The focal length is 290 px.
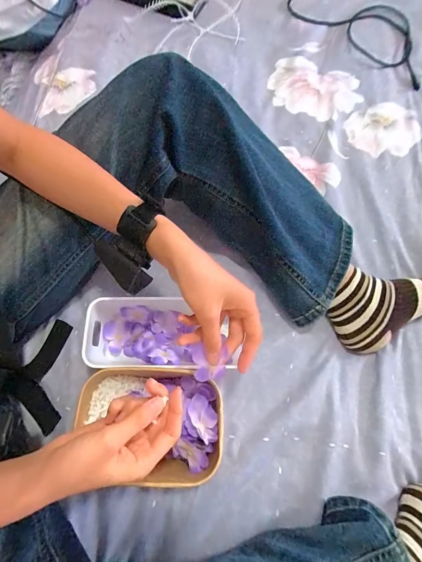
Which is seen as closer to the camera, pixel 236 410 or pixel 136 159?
pixel 136 159

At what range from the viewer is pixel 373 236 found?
50.6cm

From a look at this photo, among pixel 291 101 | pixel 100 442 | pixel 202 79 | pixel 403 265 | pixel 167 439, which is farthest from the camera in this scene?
pixel 291 101

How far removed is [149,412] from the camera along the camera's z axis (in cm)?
28.2

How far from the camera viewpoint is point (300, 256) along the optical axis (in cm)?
39.9

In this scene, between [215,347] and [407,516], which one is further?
[407,516]

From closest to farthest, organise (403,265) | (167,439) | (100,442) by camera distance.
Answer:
1. (100,442)
2. (167,439)
3. (403,265)

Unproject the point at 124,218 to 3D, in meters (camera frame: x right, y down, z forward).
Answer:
(-0.089, -0.064, 0.293)

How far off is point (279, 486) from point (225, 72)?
715 millimetres

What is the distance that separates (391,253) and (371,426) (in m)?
0.27

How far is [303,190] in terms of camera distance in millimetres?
446

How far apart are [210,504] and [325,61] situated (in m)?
0.79

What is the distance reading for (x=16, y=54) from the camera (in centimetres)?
63.4

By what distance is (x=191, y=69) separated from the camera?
323mm

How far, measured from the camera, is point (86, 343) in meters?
0.37

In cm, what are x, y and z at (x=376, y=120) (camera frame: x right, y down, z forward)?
(30.5, -29.8, 55.4)

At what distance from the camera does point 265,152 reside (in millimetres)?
412

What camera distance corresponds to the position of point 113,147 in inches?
13.26

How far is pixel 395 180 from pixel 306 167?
15.1 cm

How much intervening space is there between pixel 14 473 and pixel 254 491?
0.28 m

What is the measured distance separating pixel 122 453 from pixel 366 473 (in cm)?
31.5

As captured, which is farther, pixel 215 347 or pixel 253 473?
pixel 253 473

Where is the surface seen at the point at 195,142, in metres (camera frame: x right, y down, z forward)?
(-0.020, -0.166, 0.345)
